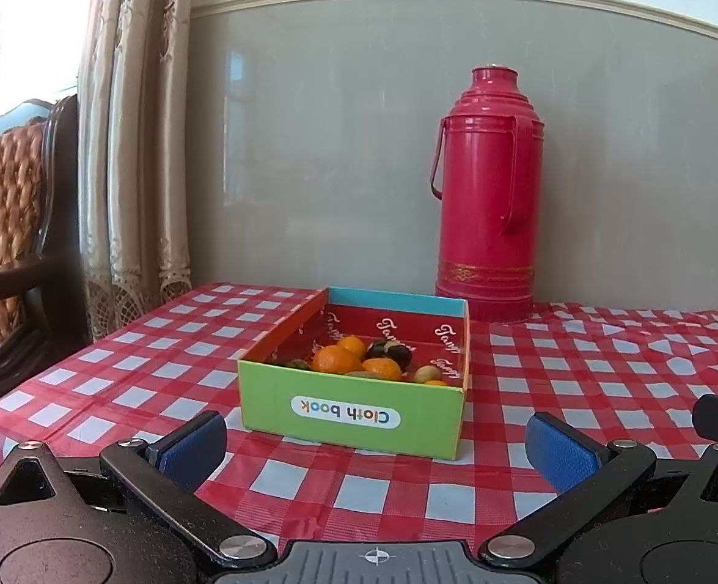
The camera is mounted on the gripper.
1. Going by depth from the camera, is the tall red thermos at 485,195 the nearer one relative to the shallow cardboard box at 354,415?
no
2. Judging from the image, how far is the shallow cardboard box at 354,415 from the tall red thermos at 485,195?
approx 13.8 in
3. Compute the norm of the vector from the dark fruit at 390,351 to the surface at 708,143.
~25.4 in
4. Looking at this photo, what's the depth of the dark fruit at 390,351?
The depth is 15.5 in.
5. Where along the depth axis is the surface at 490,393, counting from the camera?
It's roughly 14.8 in from the lens.
